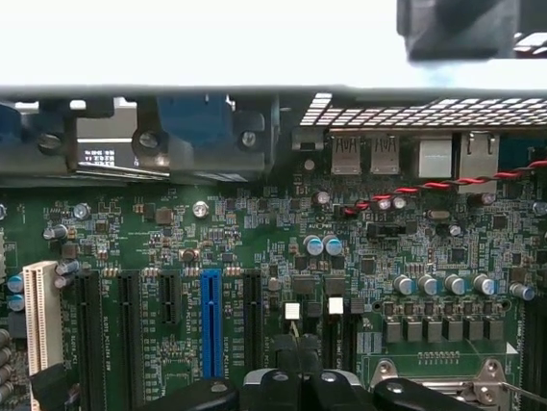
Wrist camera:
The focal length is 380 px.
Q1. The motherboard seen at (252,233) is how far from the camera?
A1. 189 mm

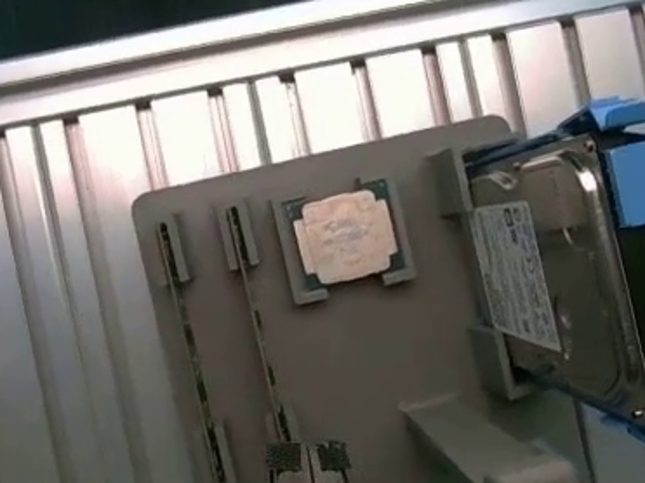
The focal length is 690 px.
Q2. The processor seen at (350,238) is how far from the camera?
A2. 353 mm

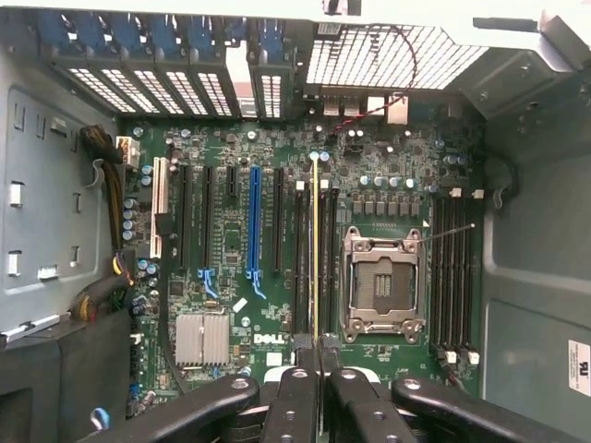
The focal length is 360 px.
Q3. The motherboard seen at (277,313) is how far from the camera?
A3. 323 mm

